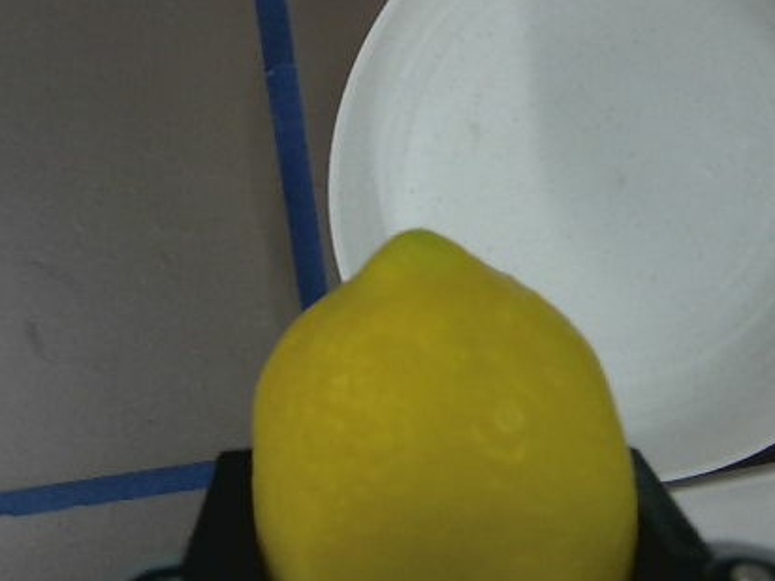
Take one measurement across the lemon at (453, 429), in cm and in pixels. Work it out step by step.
Real span ≈ 5.9 cm
Endpoints: (254, 429), (621, 429)
Span in the image = 621 - 254 = 367 px
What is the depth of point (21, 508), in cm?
30.2
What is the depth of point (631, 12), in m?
0.286
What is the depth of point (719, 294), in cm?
30.6
